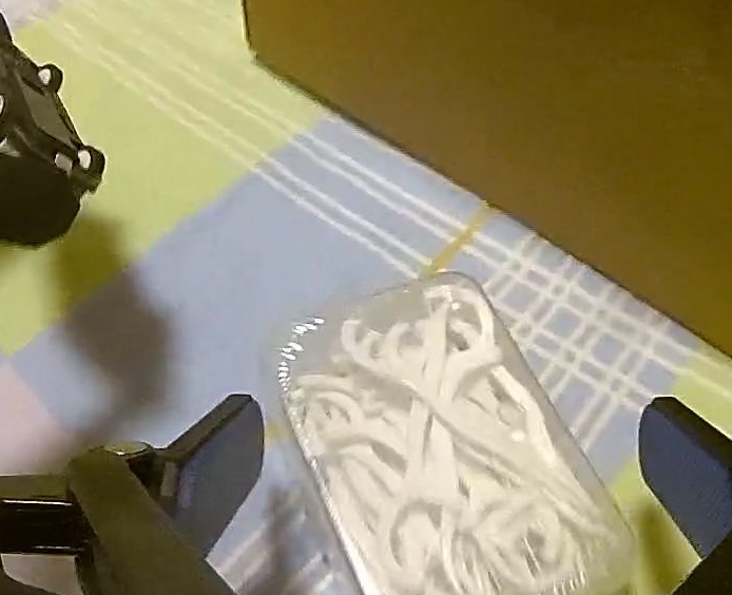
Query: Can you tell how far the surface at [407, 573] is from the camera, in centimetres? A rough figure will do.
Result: The depth is 14 centimetres.
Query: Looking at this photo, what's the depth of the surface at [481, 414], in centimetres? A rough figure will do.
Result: Around 16 centimetres.
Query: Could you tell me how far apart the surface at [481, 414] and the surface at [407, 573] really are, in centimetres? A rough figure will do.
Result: approx 4 centimetres
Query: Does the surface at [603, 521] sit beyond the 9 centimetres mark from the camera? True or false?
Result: true
